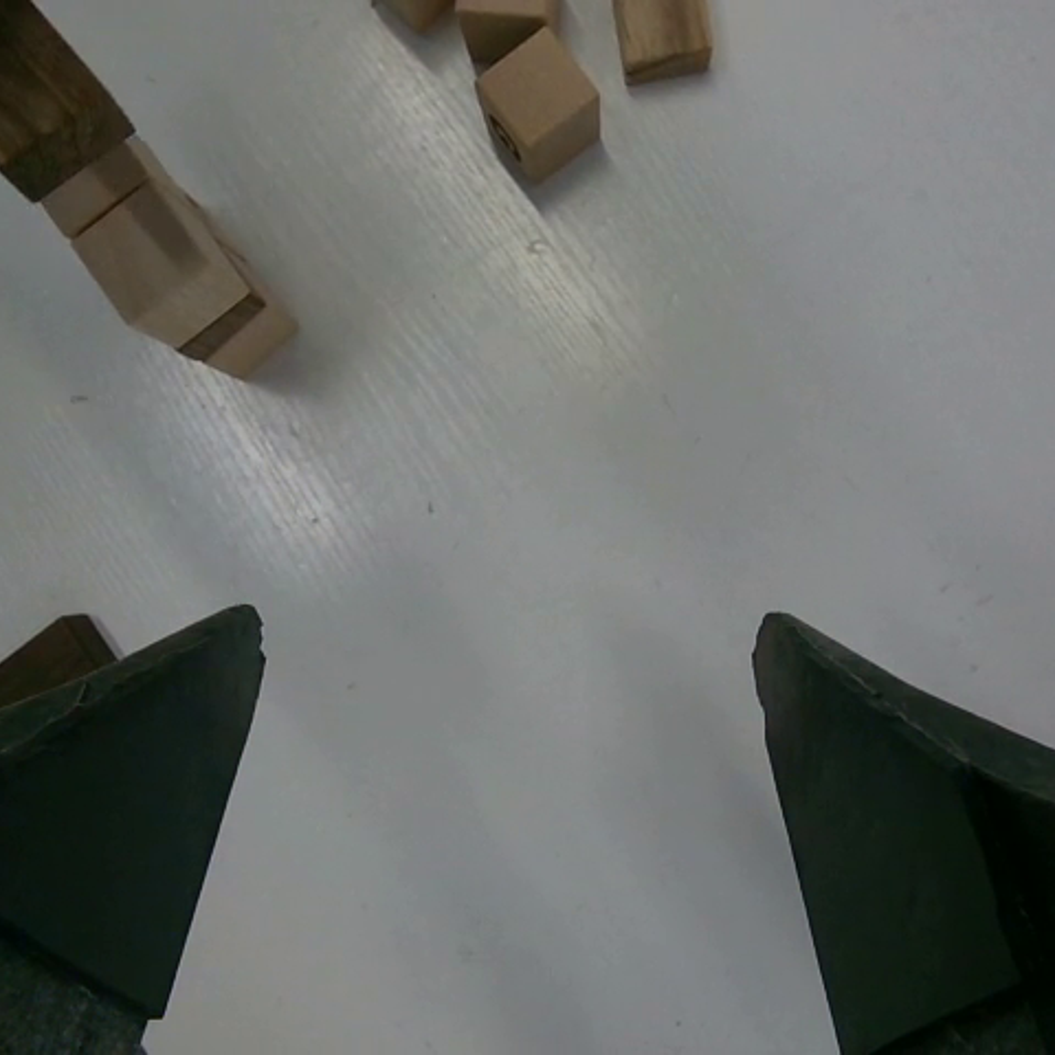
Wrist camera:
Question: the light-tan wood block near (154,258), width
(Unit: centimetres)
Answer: Around 3.4 centimetres, I'd say.

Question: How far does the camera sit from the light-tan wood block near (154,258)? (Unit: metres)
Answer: The light-tan wood block near (154,258) sits about 0.238 metres away.

